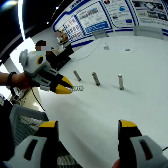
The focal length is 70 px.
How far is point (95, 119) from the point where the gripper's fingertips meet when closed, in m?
0.075

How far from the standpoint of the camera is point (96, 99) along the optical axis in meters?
0.238

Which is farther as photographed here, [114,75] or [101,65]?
[101,65]

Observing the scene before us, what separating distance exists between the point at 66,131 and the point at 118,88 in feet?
0.727

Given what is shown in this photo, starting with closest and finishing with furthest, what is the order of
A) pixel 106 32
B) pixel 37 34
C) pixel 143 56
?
pixel 143 56 → pixel 106 32 → pixel 37 34

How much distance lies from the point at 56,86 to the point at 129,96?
0.219m

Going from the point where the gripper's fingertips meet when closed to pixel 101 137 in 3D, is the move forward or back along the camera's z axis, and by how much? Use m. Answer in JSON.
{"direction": "forward", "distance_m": 0.021}

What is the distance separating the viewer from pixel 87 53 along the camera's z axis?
629mm

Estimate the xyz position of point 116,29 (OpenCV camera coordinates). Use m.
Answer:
(0.915, -1.625, 1.578)

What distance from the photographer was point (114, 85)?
0.812ft

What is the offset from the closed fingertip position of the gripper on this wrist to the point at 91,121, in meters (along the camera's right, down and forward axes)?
(0.008, 0.039, 0.067)

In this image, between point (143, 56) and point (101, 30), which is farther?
point (101, 30)

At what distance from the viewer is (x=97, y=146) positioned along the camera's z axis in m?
0.127

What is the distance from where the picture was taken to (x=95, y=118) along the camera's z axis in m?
0.192

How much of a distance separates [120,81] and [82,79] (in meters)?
0.193

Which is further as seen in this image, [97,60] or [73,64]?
[73,64]

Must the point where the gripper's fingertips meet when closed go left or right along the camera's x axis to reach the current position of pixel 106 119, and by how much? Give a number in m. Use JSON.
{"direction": "right", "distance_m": 0.048}

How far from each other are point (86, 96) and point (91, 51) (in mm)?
497

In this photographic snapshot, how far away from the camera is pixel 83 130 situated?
17.5 cm

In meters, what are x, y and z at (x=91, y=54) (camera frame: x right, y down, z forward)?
(0.063, -0.250, 0.577)

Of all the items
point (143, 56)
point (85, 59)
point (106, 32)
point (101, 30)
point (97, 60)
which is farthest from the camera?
point (106, 32)

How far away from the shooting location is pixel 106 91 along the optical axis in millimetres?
241

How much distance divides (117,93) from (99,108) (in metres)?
0.077

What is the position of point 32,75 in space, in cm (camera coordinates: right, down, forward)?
(-15.1, -2.6, 17.6)

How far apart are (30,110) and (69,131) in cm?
20.5

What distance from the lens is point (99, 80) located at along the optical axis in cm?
30.2

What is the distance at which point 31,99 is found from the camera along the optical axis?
2.419 meters
